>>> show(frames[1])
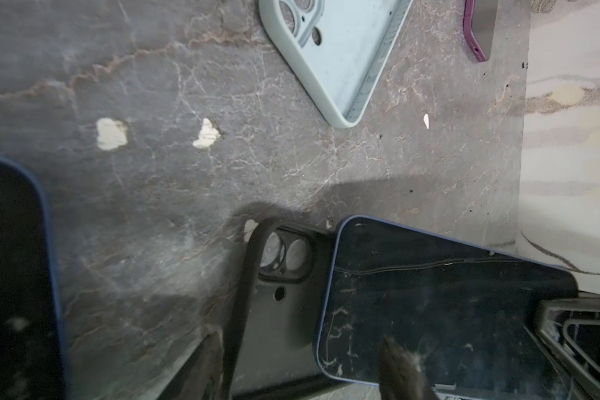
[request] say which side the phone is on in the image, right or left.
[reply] right
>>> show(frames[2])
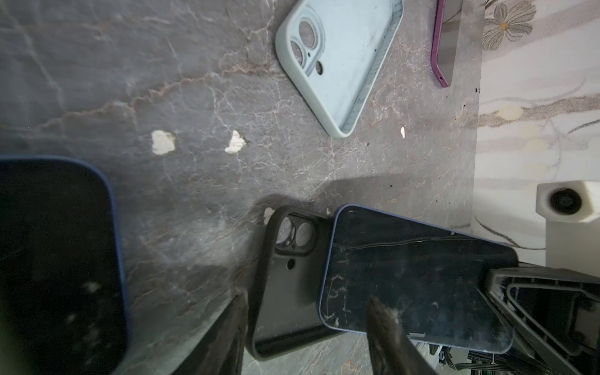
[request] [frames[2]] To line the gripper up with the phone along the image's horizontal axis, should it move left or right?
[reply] right
